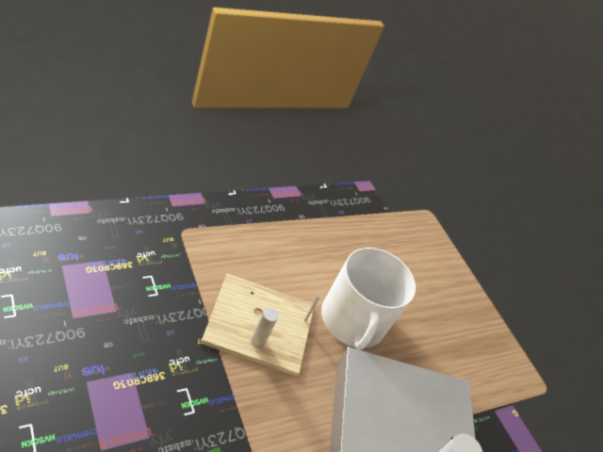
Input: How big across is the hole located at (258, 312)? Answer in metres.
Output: 0.013 m.
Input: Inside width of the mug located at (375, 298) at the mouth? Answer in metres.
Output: 0.095 m.
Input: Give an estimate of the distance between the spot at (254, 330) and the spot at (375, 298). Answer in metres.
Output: 0.209 m.
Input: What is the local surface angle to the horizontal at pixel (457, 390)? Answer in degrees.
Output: 0°.
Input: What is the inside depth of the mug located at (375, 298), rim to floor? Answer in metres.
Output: 0.093 m.
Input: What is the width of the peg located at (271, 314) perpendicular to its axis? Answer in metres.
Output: 0.020 m.
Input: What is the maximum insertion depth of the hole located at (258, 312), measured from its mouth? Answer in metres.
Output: 0.005 m.
